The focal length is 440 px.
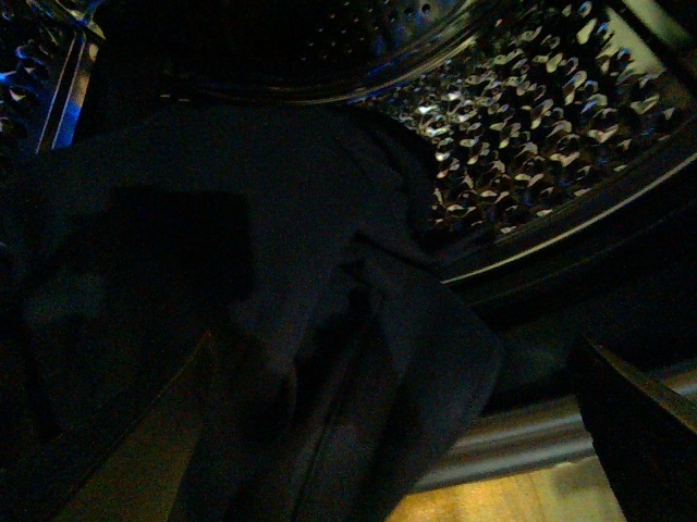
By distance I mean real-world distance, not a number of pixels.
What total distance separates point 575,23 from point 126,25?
416 mm

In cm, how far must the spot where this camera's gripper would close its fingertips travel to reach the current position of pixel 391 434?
10.1

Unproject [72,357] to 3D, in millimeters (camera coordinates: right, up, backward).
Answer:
(-107, -35, -168)

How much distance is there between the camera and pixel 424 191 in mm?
288

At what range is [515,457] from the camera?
0.196 meters

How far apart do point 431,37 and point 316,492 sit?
469 millimetres

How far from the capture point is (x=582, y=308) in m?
0.218

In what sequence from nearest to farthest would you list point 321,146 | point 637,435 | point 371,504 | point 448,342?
point 637,435
point 371,504
point 448,342
point 321,146

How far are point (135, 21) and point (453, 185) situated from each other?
348 millimetres

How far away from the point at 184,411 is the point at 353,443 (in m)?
0.112

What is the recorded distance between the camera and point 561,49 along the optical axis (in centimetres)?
37.8

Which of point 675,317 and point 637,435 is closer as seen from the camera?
point 637,435

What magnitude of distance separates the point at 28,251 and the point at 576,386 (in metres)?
0.204

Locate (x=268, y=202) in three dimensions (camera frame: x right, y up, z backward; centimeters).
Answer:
(-4.1, 3.3, -22.2)

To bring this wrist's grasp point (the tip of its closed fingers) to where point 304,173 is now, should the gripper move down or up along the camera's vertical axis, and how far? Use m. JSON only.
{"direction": "up", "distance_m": 0.070}

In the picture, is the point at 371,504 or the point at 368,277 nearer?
the point at 371,504

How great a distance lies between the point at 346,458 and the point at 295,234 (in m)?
0.104

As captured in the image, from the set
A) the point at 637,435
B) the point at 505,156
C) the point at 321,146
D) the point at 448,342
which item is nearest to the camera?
the point at 637,435

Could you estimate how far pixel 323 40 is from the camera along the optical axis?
18.77 inches

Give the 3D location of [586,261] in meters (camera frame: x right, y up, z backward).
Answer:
(0.124, 0.003, -0.225)

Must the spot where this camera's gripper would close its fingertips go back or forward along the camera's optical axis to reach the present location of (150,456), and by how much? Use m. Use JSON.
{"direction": "back", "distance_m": 0.027}

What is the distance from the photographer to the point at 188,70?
0.463 metres

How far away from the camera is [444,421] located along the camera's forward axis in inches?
7.30

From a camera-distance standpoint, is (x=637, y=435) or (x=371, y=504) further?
(x=371, y=504)

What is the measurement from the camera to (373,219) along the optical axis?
235 millimetres

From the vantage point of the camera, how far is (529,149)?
33.9 centimetres

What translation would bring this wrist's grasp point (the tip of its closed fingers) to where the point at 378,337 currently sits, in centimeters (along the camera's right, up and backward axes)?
(0.4, -1.6, -10.9)
